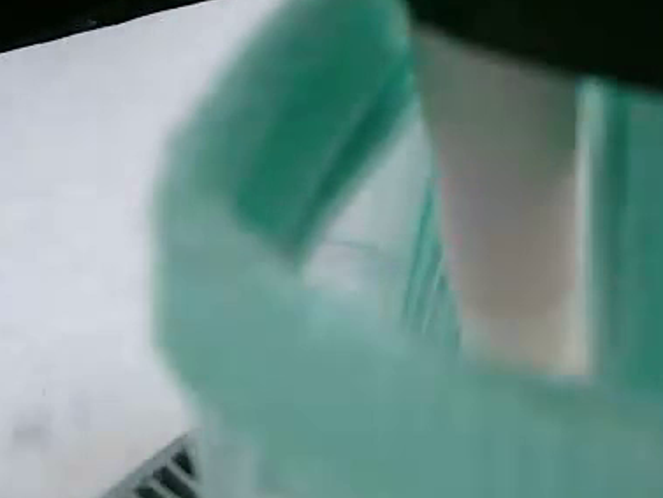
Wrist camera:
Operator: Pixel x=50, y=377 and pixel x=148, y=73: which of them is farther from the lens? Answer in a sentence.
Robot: Pixel x=148, y=73 is further.
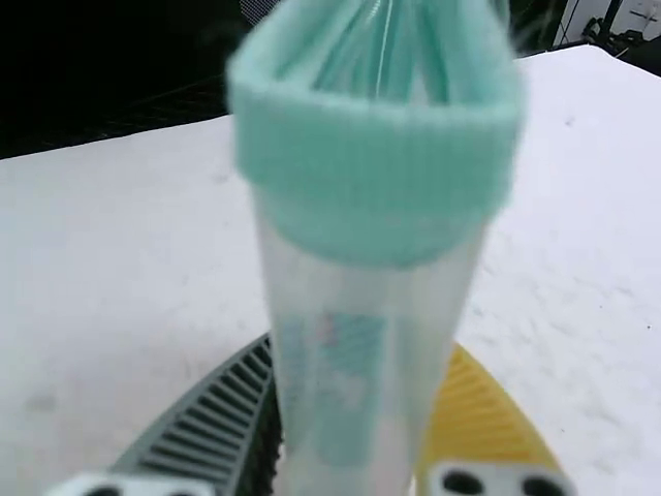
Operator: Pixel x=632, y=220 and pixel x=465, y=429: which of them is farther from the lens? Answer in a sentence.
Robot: Pixel x=632, y=220 is further.
